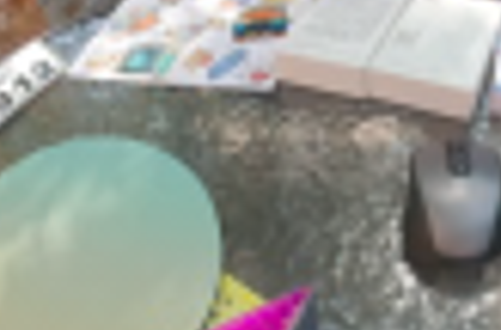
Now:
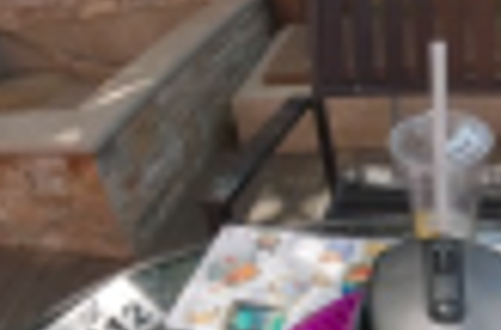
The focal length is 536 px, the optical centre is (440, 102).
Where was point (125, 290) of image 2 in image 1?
[36, 51]
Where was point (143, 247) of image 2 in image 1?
hidden
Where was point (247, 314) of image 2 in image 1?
[142, 55]
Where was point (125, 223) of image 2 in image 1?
hidden
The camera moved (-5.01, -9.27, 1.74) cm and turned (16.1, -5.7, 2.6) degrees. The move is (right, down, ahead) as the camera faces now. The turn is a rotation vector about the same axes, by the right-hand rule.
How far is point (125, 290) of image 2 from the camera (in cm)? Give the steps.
In image 1: (36, 51)
Lens distortion: too large to triangulate
Depth by eye ≈ 42.8 cm
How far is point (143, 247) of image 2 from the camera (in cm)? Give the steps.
In image 1: hidden, so can't triangulate
Depth by eye ≈ 156.6 cm
